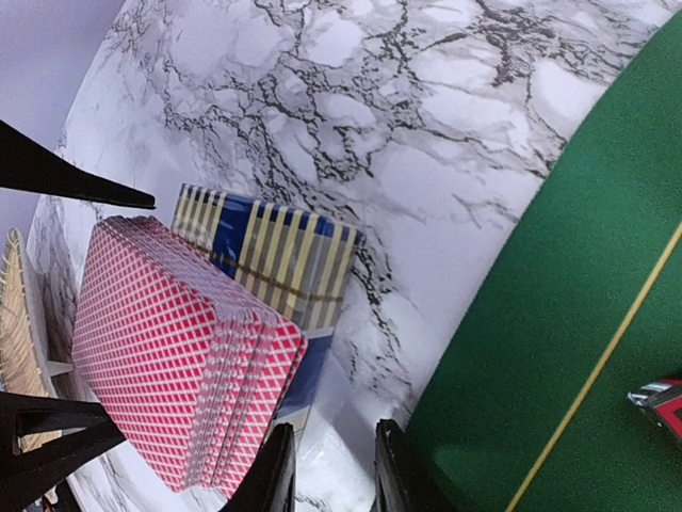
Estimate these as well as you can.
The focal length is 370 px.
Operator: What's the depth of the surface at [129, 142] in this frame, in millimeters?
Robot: 190 millimeters.
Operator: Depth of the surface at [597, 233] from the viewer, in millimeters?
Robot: 72 millimeters.
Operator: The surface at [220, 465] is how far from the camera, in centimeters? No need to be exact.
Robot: 9 centimeters.
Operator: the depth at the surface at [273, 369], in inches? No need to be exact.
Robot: 3 inches.
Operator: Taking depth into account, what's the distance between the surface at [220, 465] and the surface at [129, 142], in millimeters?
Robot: 184 millimeters.
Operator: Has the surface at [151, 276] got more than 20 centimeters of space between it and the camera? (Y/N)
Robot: N.
